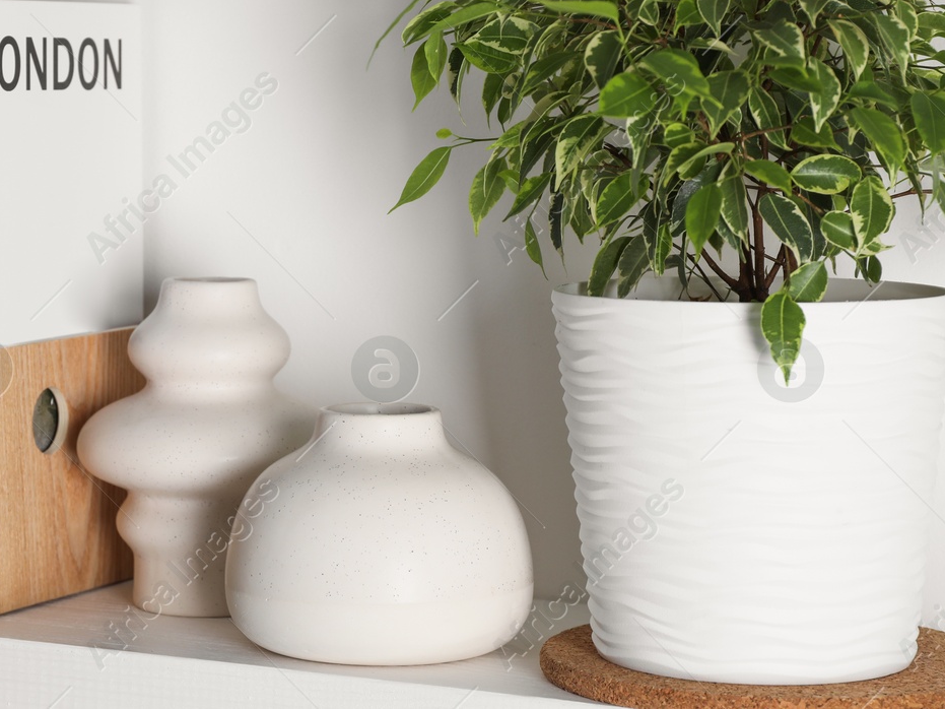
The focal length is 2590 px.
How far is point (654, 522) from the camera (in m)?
1.080
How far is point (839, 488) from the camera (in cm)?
106.0
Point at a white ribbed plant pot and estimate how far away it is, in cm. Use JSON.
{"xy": [755, 480], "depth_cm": 106.0}
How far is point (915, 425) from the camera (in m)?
1.075
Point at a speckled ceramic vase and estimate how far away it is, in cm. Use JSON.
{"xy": [193, 438], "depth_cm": 121.2}
